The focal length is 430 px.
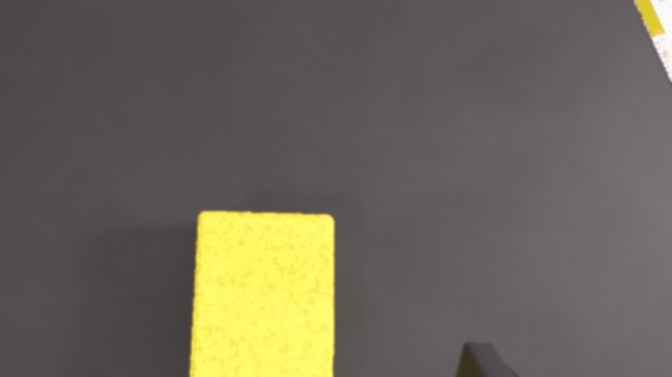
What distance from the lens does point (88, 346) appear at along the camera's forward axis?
18.5cm

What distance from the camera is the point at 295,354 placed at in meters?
0.17

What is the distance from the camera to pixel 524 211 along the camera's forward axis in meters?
0.24

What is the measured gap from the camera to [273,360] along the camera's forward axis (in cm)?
16.6

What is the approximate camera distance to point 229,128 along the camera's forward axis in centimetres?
22.3

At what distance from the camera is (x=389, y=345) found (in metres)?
0.21

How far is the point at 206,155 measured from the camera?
0.22 m

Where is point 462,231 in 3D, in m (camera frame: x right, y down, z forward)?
(0.063, 0.023, 0.232)

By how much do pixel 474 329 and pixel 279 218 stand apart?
0.12 m

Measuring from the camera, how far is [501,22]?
0.871 ft

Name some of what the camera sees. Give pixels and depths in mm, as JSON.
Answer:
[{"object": "sponge", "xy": [262, 324], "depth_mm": 169}]

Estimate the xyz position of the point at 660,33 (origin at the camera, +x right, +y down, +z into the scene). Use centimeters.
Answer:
(18.0, -8.6, 28.1)
